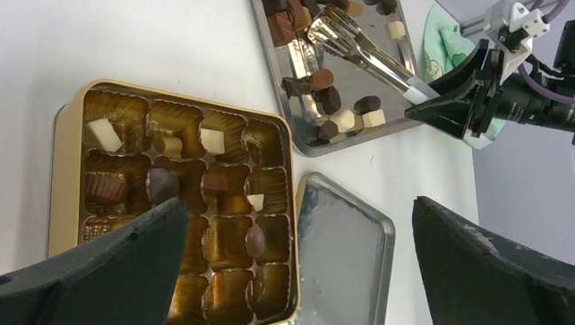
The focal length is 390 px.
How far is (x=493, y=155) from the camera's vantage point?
2.794 feet

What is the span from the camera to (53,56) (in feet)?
0.941

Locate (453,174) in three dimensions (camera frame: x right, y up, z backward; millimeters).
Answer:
(317, -22, -726)

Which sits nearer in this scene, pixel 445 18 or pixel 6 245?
pixel 6 245

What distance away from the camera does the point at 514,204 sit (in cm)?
80.6

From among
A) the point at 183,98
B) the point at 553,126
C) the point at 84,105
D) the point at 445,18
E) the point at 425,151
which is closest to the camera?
the point at 84,105

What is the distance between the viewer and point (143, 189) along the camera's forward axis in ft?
0.926

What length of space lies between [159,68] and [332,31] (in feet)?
0.751

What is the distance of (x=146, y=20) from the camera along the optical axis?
13.47 inches

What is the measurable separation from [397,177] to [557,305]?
53.4cm

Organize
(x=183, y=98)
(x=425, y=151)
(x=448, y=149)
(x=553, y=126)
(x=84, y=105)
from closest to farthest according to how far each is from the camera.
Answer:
(x=84, y=105), (x=183, y=98), (x=553, y=126), (x=425, y=151), (x=448, y=149)

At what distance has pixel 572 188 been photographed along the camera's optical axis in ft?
2.407

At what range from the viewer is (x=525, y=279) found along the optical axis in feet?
0.237

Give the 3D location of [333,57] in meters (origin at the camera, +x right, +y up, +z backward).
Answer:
(0.062, 0.140, -0.514)

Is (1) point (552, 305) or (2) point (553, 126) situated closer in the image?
(1) point (552, 305)

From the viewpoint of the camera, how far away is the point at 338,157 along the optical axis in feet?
1.617

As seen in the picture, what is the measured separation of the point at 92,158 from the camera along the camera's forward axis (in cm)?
26.2

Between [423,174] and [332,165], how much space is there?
0.235 metres

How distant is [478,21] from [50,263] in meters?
1.031

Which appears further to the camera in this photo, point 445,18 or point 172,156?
point 445,18

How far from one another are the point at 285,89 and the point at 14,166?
0.856ft

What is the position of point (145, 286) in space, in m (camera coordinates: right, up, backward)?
(-0.040, -0.035, -0.110)

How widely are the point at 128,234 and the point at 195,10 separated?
0.326 m
